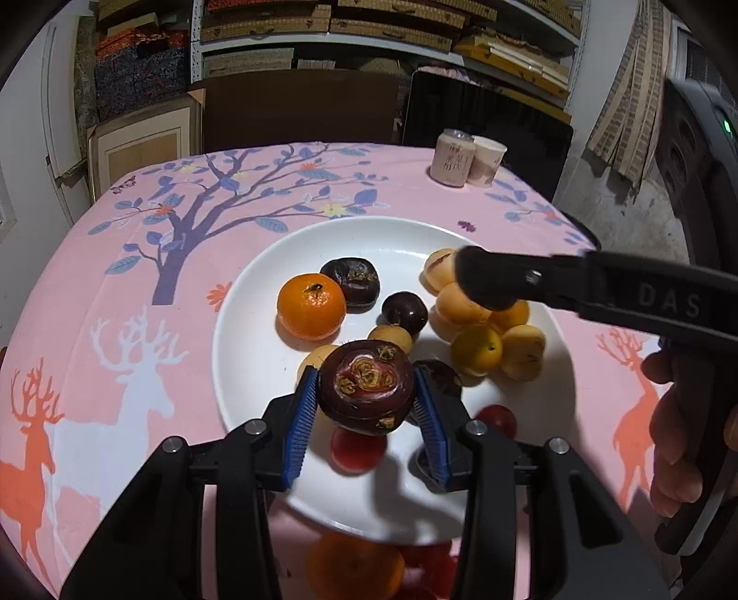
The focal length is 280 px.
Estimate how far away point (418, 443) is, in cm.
15.5
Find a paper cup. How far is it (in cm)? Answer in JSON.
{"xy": [488, 151], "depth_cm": 39.8}
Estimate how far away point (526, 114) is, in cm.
99.1
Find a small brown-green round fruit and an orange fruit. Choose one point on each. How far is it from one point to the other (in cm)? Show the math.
Small brown-green round fruit: pixel (388, 330), depth ≈ 17.6 cm
Orange fruit: pixel (311, 303), depth ≈ 17.1 cm
Gap across the image ≈ 5.0 cm
Depth gap = 17.6 − 17.1 = 0.5 cm
Total distance = √(gap across the image² + depth gap²) = √(5.0² + 0.5²) = 5.0 cm
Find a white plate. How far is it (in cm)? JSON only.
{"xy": [385, 505], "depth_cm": 12.3}
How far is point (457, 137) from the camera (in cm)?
38.0
